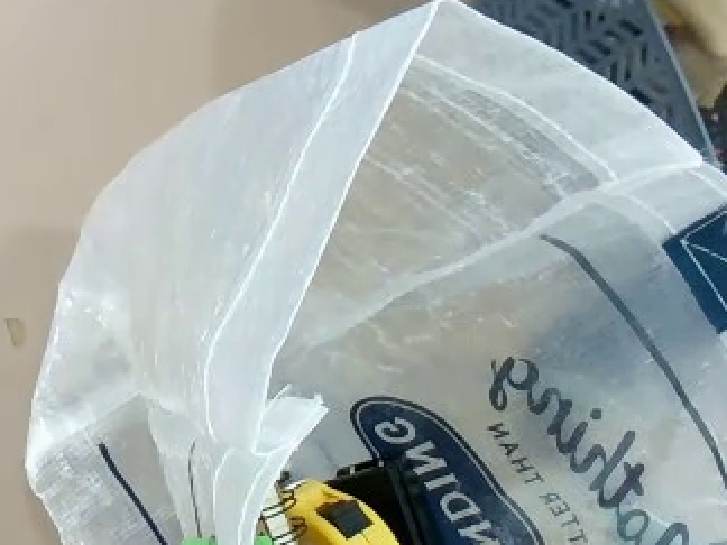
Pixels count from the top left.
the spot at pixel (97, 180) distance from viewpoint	0.361 meters
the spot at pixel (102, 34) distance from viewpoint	0.382 meters
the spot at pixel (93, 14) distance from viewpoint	0.383 meters
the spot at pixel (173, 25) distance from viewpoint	0.403 meters
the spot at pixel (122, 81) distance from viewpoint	0.381 meters
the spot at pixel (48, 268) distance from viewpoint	0.339 meters
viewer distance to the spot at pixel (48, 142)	0.354 meters
